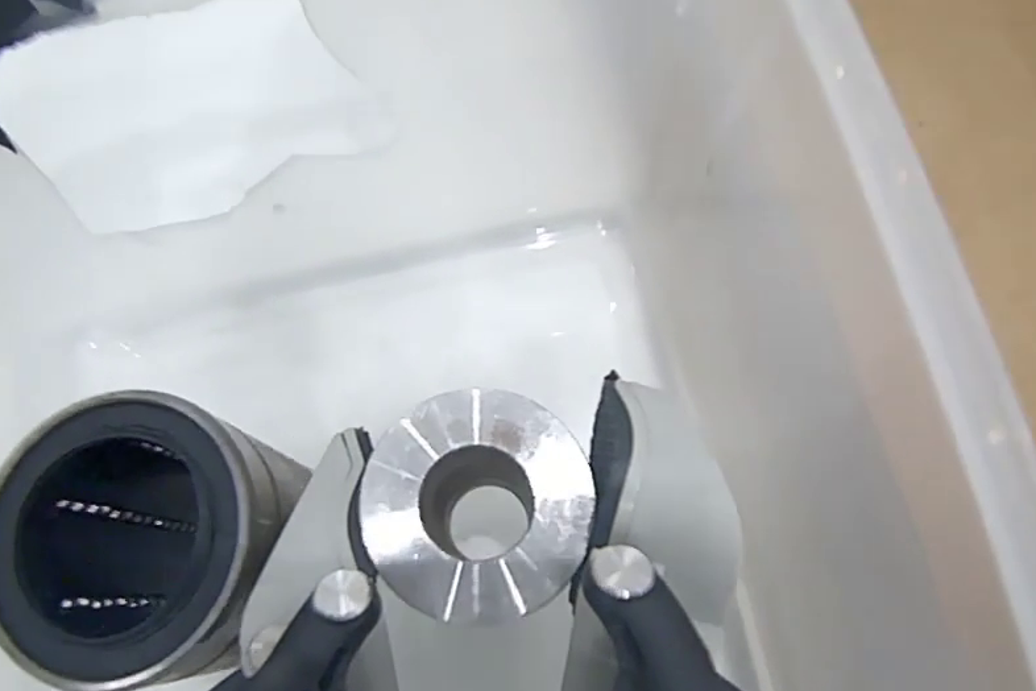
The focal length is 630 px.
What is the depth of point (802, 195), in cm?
9.7
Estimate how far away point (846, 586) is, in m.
0.11
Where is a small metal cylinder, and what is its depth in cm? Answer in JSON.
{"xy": [131, 529], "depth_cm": 12.7}
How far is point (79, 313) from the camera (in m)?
0.19
